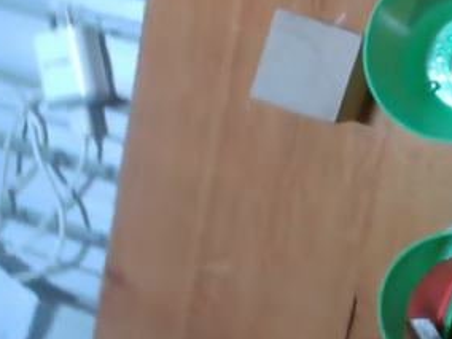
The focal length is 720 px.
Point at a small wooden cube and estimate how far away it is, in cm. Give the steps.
Location: (306, 75)
Endpoints: (263, 52), (355, 83)
Size in the image = √((355 − 263)² + (83 − 52)²) = 97 px
Real size ≈ 5.0 cm
Depth = focal length × real size / size in the image = 720 × 5.0 / 97 = 37.1 cm
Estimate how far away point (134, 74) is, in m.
0.45
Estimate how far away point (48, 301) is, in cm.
49.0
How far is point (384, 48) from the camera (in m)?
0.33
